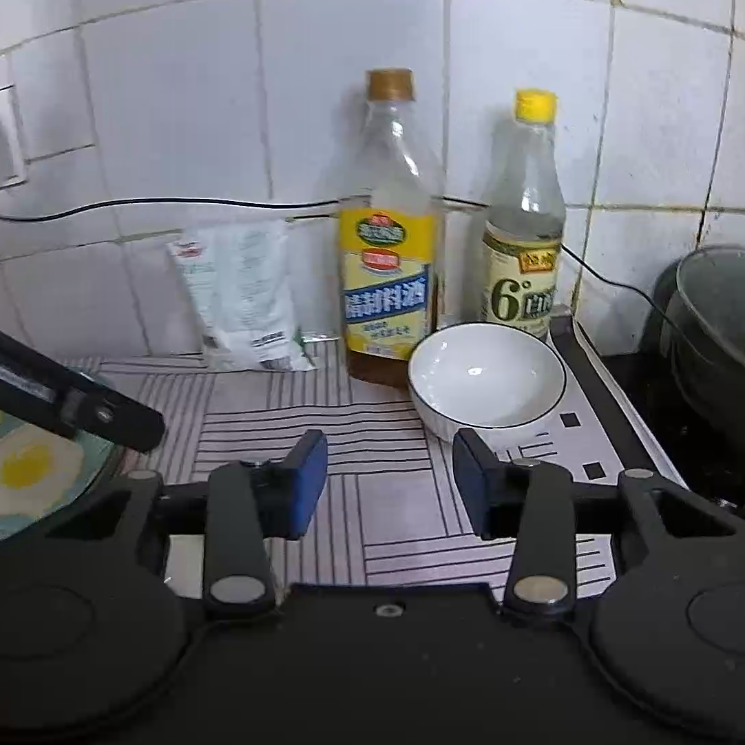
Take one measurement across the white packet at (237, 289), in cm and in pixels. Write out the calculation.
Actual size ≈ 13.1 cm
Endpoints: (224, 225), (253, 369)
Size in the image = √((253 - 224)² + (369 - 225)²) = 147 px
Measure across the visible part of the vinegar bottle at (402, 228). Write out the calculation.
Actual size ≈ 7.8 cm
Endpoints: (339, 228), (440, 228)
Size in the image = 440 - 339 = 101 px
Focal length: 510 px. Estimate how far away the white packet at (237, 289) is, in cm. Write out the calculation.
Depth = focal length · actual size / size in the image = 510 · 13.1 / 147 = 45.4 cm
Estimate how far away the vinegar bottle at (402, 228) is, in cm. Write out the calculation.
Depth = focal length · actual size / size in the image = 510 · 7.8 / 101 = 39.4 cm
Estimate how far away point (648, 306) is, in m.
0.55
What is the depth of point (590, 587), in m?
0.28
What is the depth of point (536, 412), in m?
0.38
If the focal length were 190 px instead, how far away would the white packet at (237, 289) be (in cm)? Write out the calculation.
Depth = focal length · actual size / size in the image = 190 · 13.1 / 147 = 16.9 cm
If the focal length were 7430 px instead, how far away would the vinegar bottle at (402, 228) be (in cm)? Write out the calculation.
Depth = focal length · actual size / size in the image = 7430 · 7.8 / 101 = 573.8 cm
